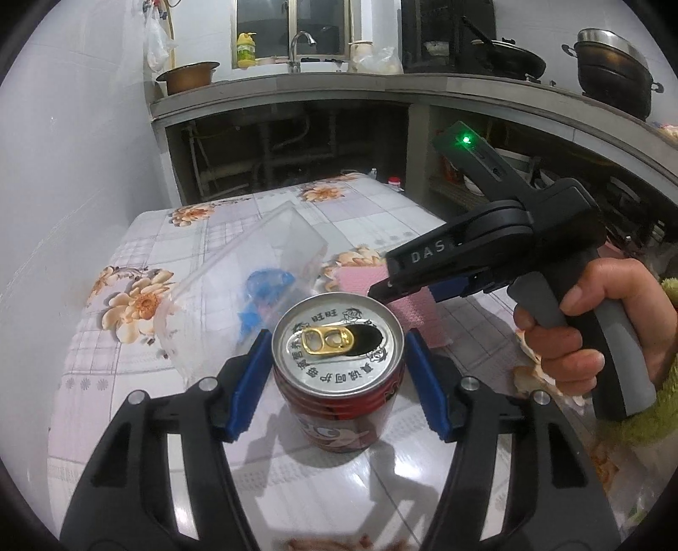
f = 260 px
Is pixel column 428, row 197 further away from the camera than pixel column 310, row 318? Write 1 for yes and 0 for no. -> 1
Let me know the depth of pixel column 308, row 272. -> ~18.8 centimetres
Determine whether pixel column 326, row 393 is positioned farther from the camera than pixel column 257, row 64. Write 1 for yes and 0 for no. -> 0
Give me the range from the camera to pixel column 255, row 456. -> ~13.4 centimetres
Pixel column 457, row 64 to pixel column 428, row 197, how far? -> ~62.3 centimetres
